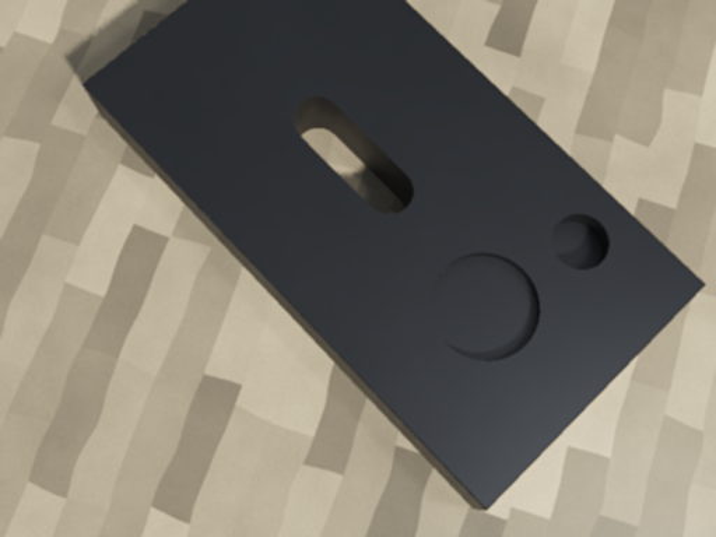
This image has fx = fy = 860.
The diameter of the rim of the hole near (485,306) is 3.7 cm.
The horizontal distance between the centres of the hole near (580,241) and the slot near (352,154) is 8.4 cm.
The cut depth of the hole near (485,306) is 0.4 cm.
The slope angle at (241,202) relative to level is 0 deg.
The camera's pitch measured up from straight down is 14 deg.
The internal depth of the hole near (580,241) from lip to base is 0.9 cm.
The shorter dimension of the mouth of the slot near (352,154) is 1.7 cm.
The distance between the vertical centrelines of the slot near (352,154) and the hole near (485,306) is 6.9 cm.
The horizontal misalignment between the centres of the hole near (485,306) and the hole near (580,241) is 4.1 cm.
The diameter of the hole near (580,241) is 2.0 cm.
